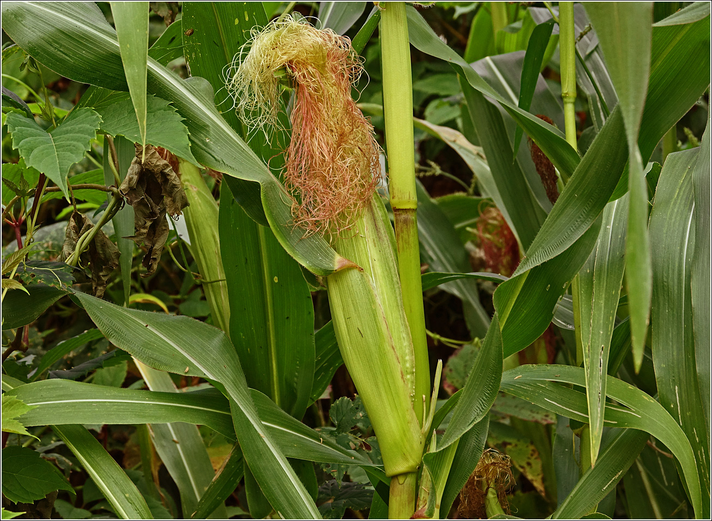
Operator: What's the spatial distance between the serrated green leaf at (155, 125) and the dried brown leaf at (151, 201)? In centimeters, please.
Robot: 7.9 centimeters
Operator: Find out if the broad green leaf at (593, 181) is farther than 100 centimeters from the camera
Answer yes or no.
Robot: No
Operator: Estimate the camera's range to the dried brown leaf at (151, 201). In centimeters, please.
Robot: 58.4 centimeters
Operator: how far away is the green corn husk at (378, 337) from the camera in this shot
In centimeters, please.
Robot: 55.0 centimeters
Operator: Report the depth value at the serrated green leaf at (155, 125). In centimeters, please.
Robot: 52.6 centimeters
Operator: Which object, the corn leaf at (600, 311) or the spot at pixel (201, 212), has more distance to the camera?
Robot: The spot at pixel (201, 212)
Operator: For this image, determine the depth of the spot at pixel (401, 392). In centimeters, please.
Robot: 55.0 centimeters
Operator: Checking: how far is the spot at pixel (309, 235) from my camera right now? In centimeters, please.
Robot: 56.9 centimeters
